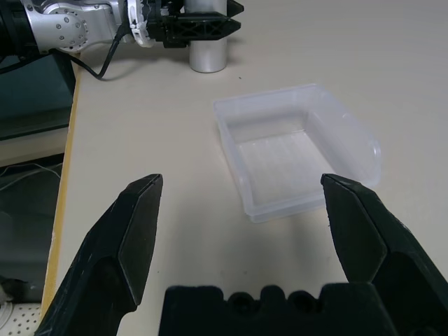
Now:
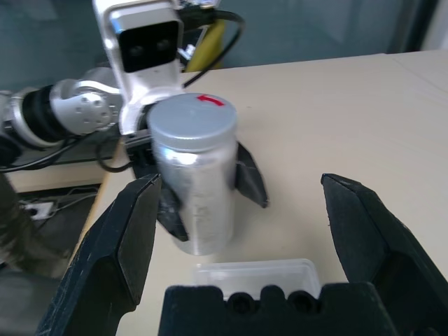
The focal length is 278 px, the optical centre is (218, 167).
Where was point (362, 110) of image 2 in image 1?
[318, 19]
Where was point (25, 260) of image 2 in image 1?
out of view
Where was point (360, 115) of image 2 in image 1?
[316, 22]
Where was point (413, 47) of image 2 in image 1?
out of view
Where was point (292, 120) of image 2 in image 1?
[258, 29]
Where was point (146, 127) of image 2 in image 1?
out of view
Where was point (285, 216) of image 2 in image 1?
[279, 86]
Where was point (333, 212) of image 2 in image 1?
on the gripper
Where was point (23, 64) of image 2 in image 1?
out of view
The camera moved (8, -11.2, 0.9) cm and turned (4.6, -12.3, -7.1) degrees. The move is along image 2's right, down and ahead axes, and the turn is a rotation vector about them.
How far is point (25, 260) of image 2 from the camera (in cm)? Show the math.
Same point in image 1: out of view, so can't triangulate
Depth: about 84.7 cm
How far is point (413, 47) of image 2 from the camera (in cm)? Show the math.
Same point in image 1: out of view, so can't triangulate
Depth: about 137.0 cm
